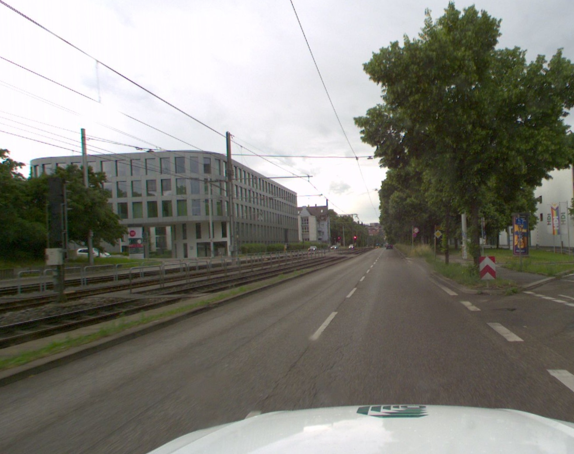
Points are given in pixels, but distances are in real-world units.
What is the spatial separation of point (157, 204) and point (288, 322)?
235 ft

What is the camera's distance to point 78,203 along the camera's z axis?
3681 centimetres

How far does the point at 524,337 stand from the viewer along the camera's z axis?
604 centimetres

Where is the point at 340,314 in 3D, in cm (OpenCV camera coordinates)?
(120, 184, 890)

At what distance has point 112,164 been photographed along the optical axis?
79406mm

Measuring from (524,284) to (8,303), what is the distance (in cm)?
1711

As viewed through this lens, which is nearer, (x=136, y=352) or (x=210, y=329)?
(x=136, y=352)

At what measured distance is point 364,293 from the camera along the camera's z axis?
13015mm

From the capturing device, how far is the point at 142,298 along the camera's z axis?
1535cm

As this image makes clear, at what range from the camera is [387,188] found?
5063 cm

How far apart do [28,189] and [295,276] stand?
85.9 ft

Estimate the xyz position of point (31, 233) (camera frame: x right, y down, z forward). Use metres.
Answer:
(-17.14, 0.52, 34.92)

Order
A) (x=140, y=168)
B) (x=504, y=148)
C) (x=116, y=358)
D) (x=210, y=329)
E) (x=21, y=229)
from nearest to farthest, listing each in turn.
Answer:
1. (x=116, y=358)
2. (x=210, y=329)
3. (x=504, y=148)
4. (x=21, y=229)
5. (x=140, y=168)

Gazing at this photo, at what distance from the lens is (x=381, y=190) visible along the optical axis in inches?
2011

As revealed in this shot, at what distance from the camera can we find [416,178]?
84.3 feet

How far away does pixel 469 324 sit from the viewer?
7221mm

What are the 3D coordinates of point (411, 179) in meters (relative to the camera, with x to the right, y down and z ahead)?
(8.25, -3.10, 26.68)

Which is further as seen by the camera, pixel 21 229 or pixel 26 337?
pixel 21 229

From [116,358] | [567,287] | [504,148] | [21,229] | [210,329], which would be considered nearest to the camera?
[116,358]

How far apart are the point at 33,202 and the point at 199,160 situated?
39.0 m

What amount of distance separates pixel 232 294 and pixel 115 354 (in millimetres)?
6459

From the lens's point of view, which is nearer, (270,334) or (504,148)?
(270,334)

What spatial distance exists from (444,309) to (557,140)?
8.50m
